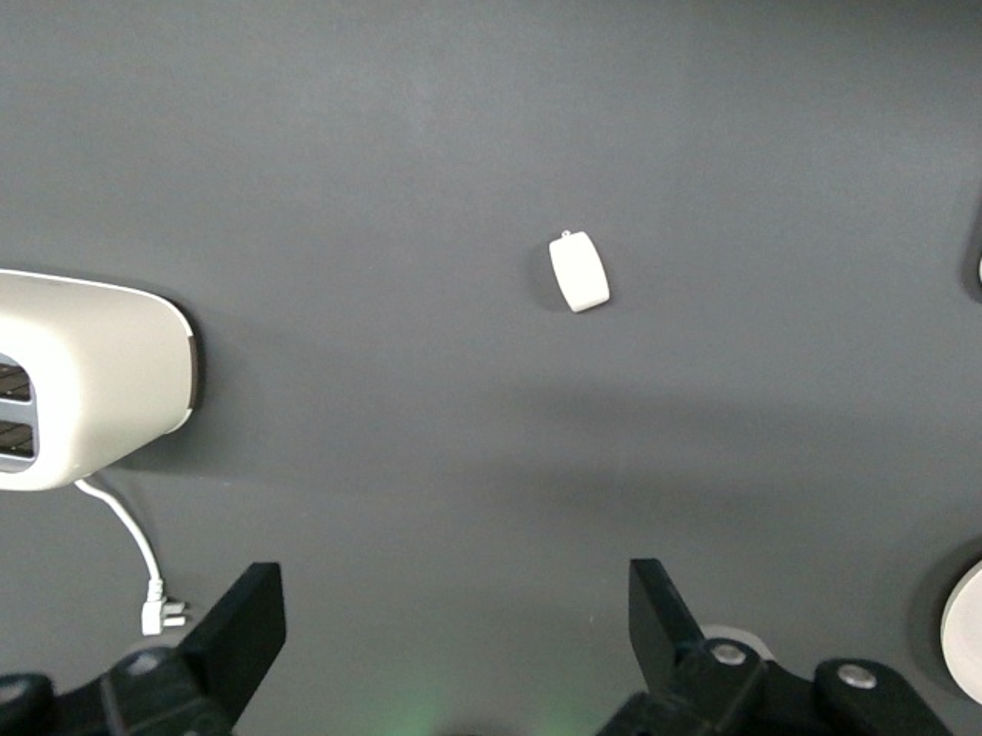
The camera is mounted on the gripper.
In tool terms, how much left/right and up/down until the tool tip points at the white toaster? In cm, please. Use a full sentence.
Lining the jaws up with the white toaster requires a translation of 27.7 centimetres to the left and 3.9 centimetres up.

The white toaster — depth? In cm, please. Use a full sentence.
The depth of the white toaster is 41.2 centimetres.

